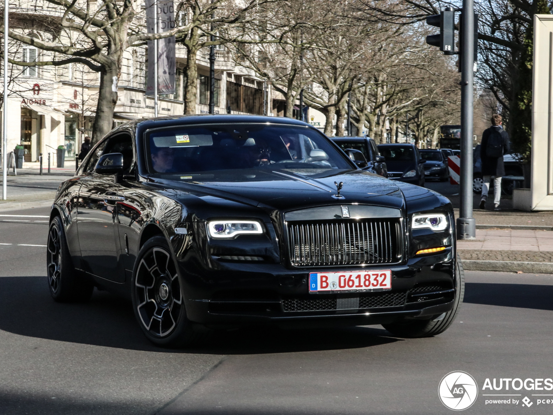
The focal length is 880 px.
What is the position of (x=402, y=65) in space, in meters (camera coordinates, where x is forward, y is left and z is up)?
(49.73, -7.10, 7.98)

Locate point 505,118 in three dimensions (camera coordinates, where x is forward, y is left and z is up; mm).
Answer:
(60461, -15711, 6071)

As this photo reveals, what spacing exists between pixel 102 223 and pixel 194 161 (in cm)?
94

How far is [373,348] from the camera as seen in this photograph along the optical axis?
234 inches

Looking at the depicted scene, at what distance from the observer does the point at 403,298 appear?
5525mm

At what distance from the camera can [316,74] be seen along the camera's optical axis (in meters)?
47.0

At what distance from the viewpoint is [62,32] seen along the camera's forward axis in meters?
46.7

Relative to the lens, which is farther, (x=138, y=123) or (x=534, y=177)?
(x=534, y=177)

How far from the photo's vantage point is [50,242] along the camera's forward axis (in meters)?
8.25

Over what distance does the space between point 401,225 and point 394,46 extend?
142ft

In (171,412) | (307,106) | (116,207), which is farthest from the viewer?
(307,106)

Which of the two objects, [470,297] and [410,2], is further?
[410,2]

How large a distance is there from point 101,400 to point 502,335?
3.17 meters

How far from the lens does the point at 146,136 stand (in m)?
6.84

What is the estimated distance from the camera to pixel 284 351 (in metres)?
5.82

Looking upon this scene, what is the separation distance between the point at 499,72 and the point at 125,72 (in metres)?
21.3

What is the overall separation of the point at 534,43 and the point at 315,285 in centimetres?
1362

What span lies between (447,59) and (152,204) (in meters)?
54.0

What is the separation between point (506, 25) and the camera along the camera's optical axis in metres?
32.9

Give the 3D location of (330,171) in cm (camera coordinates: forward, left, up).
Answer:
(648, -39, 26)

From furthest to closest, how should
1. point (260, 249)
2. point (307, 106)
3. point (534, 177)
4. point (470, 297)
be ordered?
point (307, 106) > point (534, 177) > point (470, 297) > point (260, 249)

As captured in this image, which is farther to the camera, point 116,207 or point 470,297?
point 470,297

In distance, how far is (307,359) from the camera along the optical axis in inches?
219
